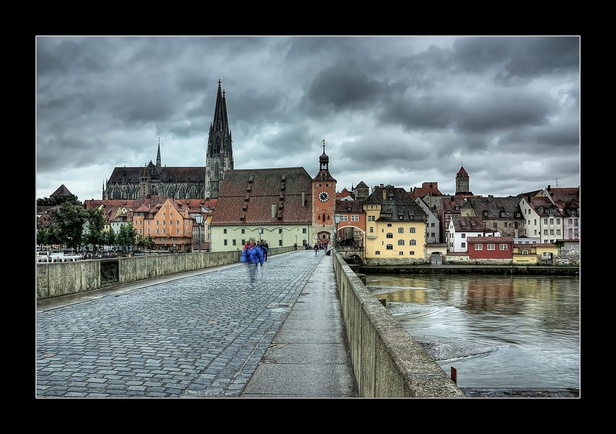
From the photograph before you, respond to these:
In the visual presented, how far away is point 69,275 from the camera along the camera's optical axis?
13.0m

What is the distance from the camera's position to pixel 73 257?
157ft

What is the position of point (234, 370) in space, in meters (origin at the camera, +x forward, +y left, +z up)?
(5.84, 0.79, -1.64)

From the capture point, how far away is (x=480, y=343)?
2252 centimetres

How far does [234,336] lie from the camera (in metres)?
7.95

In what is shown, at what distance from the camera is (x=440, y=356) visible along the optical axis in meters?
17.1

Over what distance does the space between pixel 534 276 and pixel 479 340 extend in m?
56.9

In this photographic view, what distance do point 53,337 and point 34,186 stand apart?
14.1 ft

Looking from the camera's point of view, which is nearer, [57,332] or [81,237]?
[57,332]

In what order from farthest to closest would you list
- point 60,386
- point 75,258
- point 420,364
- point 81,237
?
1. point 81,237
2. point 75,258
3. point 60,386
4. point 420,364

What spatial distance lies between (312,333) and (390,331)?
4.37m

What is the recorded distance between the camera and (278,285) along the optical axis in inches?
659

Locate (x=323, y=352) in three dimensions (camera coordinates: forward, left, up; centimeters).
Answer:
(687, -19, -171)

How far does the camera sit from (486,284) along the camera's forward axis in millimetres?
62219

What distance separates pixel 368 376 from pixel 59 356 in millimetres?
3664

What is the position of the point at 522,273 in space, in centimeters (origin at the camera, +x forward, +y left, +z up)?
(7650, -3010, -795)

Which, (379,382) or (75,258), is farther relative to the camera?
(75,258)

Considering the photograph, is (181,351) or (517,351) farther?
(517,351)

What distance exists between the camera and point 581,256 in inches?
129

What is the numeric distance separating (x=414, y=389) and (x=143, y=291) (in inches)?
503

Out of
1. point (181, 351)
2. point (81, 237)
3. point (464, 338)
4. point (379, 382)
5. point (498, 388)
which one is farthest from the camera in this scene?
point (81, 237)

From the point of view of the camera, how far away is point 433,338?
71.5 feet

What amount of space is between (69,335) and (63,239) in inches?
2770
